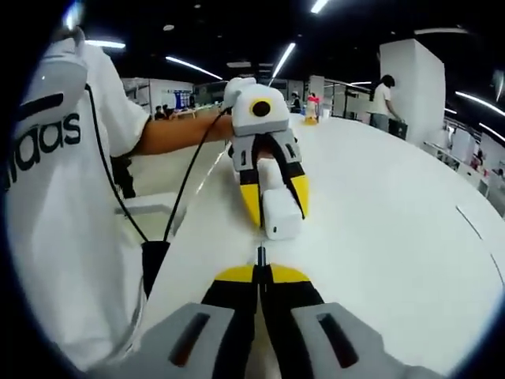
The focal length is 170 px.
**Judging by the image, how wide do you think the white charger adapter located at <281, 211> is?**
Looks like 0.04 meters.

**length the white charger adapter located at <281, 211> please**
Somewhere around 0.06 meters.

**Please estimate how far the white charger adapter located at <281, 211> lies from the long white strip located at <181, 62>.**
The distance is about 6.15 meters.

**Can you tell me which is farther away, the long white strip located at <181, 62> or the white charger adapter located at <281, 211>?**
The long white strip, I'd say.

